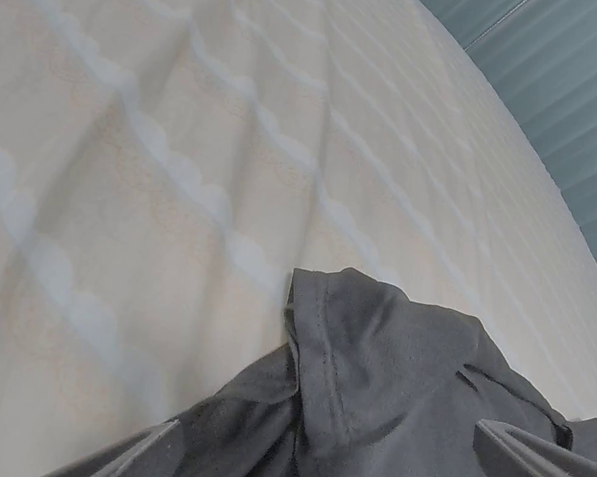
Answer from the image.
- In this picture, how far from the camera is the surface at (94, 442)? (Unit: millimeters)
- approx. 90 mm
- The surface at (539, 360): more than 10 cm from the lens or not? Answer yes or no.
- yes
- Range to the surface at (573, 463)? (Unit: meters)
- approx. 0.044 m
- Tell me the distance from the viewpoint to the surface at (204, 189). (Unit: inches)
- approx. 6.3 in
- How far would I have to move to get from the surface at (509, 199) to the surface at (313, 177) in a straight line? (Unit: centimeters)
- approx. 41.2 cm
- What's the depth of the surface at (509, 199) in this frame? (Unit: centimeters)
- approx. 44.8 cm
